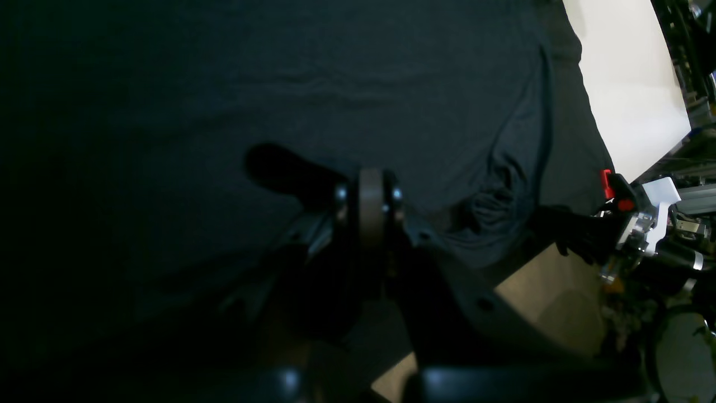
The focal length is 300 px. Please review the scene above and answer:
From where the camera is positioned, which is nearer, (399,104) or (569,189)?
(399,104)

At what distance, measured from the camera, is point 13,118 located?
6.31 inches

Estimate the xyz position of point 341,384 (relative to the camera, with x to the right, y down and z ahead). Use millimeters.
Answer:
(-18, 143, 241)

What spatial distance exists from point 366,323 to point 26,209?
0.762 ft

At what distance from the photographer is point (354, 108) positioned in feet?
0.918

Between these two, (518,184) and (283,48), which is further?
(518,184)

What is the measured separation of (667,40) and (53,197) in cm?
158.8

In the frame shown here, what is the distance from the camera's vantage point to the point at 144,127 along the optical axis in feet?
0.629

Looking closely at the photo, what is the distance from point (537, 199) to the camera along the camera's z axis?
42.9 cm

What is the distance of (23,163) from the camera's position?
161 millimetres

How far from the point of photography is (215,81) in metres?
0.218

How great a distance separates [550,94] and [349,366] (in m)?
0.503

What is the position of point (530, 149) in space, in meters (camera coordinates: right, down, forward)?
(0.239, -0.080, 0.435)

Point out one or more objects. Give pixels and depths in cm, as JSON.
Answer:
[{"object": "shirt", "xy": [391, 85], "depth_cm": 30.9}]

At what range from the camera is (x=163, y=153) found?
0.641 feet

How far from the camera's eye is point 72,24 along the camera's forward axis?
17.9 centimetres

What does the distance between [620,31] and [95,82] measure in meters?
1.056

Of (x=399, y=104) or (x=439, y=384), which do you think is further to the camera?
(x=399, y=104)
